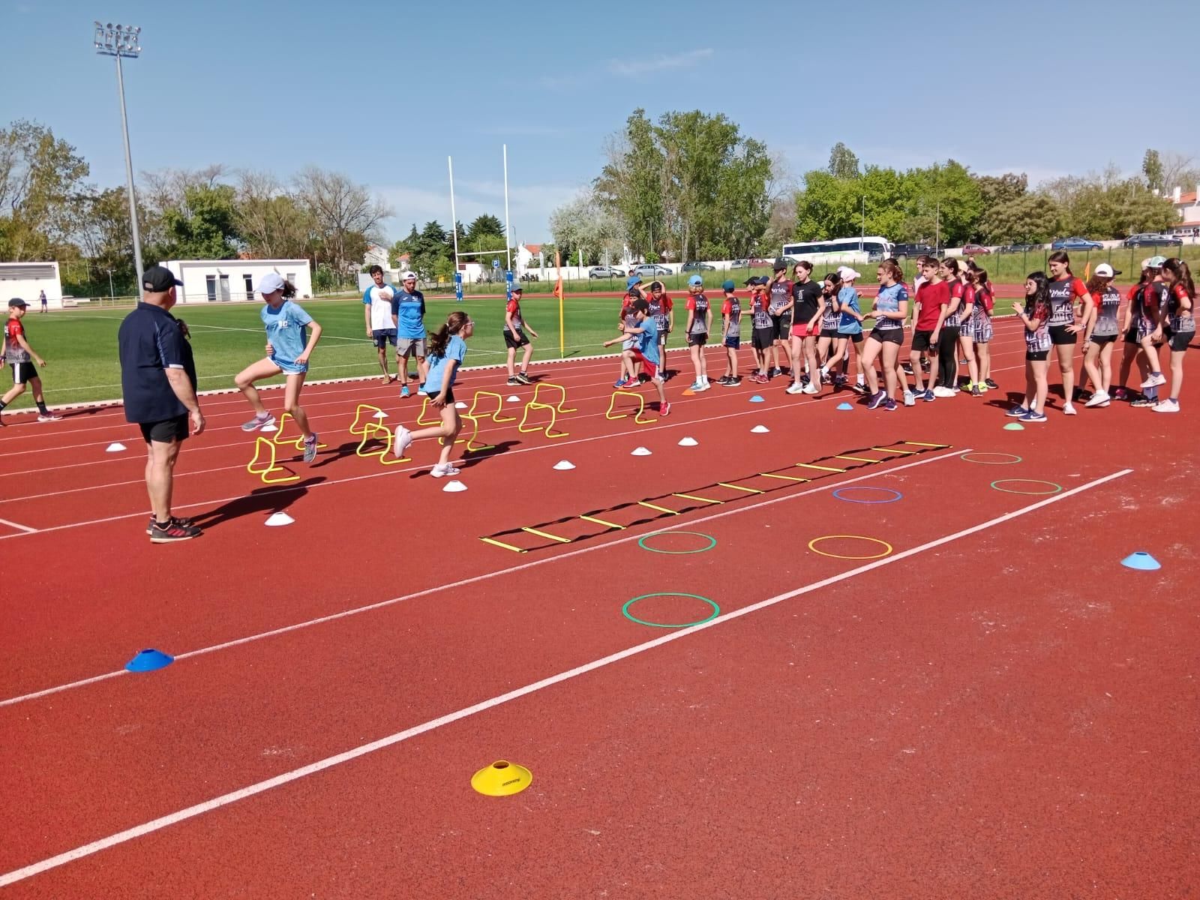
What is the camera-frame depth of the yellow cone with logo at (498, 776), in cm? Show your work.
Edge pixels: (470, 778), (532, 778)
Real span across the view ≈ 24.5 cm
Span in the image = 532 - 470 = 62 px
Focal length ≈ 890 px
Depth = focal length · real span / span in the image = 890 · 24.5 / 62 = 351.7 cm
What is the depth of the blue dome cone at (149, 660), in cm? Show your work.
Edge pixels: (125, 666), (173, 659)
Real span across the view ≈ 25.8 cm
Span in the image = √((173 - 125)² + (666 - 659)²) = 49 px
Depth = focal length · real span / span in the image = 890 · 25.8 / 49 = 468.6 cm
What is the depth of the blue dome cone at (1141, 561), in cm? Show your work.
Edge pixels: (1121, 564), (1160, 564)
Real span across the view ≈ 25.5 cm
Span in the image = 1160 - 1121 = 39 px
Depth = focal length · real span / span in the image = 890 · 25.5 / 39 = 581.9 cm
